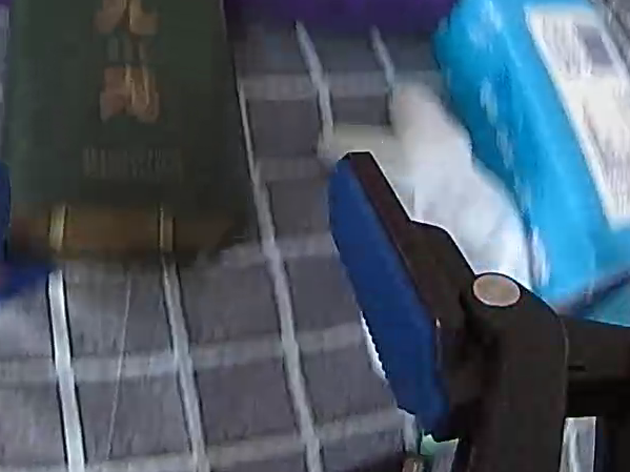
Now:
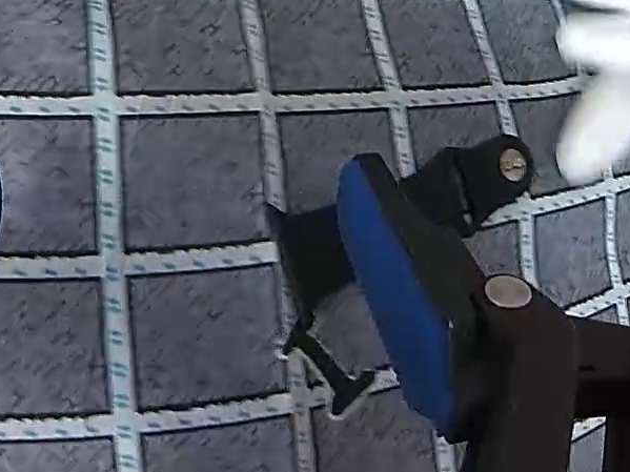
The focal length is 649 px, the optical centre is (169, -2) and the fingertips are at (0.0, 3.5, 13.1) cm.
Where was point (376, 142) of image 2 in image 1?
out of view
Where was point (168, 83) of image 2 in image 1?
[126, 450]
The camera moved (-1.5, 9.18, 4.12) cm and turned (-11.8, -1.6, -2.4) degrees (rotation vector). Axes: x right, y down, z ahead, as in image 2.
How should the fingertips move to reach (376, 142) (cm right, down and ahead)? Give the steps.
Match in image 1: out of view, so can't triangulate
Depth by eye ≈ 17.4 cm
Right of the camera ≈ 5.9 cm
Down from the camera ≈ 4.1 cm
From the fingertips = (right, down, depth) - fingertips = (5.9, 4.1, 17.4) - (0.0, 3.5, 13.1) = (5.9, 0.6, 4.3) cm
Between the fingers? no
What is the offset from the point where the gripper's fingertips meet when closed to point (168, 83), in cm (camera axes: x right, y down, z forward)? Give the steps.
Match in image 1: (126, 450)
Lens distortion: too large to triangulate
Depth by eye ≈ 16.7 cm
Right of the camera = (x - centre x) * depth / focal length = (168 - 169) * 16.7 / 649 = 0.0 cm
Down from the camera = (y - centre y) * depth / focal length = (83 - (-2)) * 16.7 / 649 = 2.2 cm
From the fingertips = (right, down, depth) - fingertips = (0.0, 2.2, 16.7) - (0.0, 3.5, 13.1) = (0.0, -1.3, 3.6) cm
Between the fingers? no
